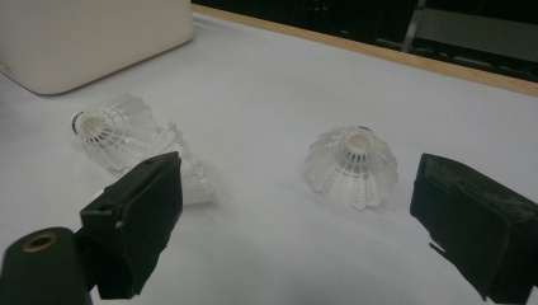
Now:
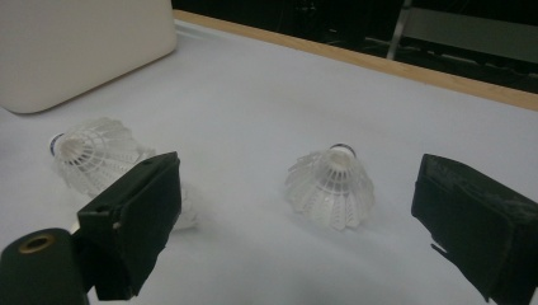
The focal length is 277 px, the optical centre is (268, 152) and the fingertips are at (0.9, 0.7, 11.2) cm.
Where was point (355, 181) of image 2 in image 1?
[375, 162]
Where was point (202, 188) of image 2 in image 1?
[220, 167]
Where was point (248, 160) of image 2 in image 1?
[265, 141]
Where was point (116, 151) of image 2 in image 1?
[135, 130]
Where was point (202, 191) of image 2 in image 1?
[220, 169]
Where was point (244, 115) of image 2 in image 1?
[260, 99]
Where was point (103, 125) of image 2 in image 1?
[124, 102]
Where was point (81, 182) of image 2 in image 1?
[102, 158]
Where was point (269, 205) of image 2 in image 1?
[288, 183]
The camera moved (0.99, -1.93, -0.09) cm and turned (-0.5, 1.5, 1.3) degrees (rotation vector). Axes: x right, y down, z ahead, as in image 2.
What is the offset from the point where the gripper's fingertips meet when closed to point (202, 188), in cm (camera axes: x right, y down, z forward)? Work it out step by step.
Match in image 1: (220, 167)
Lens distortion: small
Without the rotation = (220, 167) rotated by (0.5, -1.5, -1.3) degrees = (213, 166)
Shift in y = 166 − 188 = -22 px
Pixels from centre = 166 − 152 = 14 px
Depth = (focal length × move down − pixels from centre × move ahead) / shift = (277 × (-1.93) − 14 × (-0.09)) / (-22) = (-534.61 − (-1.26)) / (-22) = -533.35 / (-22) = 24.2 cm
Right of the camera = (x − centre x) × depth / focal length = (202 − 268) × 24.2 / 277 = -5.8 cm
Down from the camera = (y − centre y) × depth / focal length = (188 − 152) × 24.2 / 277 = 3.1 cm
Offset = (right, down, depth) − fingertips = (-5.8, 3.1, 24.2) − (0.9, 0.7, 11.2) = (-6.7, 2.4, 13.0) cm
Between the fingers? no
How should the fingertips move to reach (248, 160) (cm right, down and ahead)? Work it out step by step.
Match in image 1: (265, 141)
Lens distortion: small
Without the rotation = (265, 141) rotated by (0.5, -1.5, -1.3) degrees = (257, 139)
Shift in y = 139 − 160 = -21 px
Pixels from centre = 139 − 152 = -13 px
Depth = (focal length × move down − pixels from centre × move ahead) / shift = (277 × (-1.93) − (-13) × (-0.09)) / (-21) = (-534.61 − 1.17) / (-21) = -535.78 / (-21) = 25.5 cm
Right of the camera = (x − centre x) × depth / focal length = (248 − 268) × 25.5 / 277 = -1.8 cm
Down from the camera = (y − centre y) × depth / focal length = (160 − 152) × 25.5 / 277 = 0.7 cm
Offset = (right, down, depth) − fingertips = (-1.8, 0.7, 25.5) − (0.9, 0.7, 11.2) = (-2.7, 0.0, 14.3) cm
Between the fingers? no
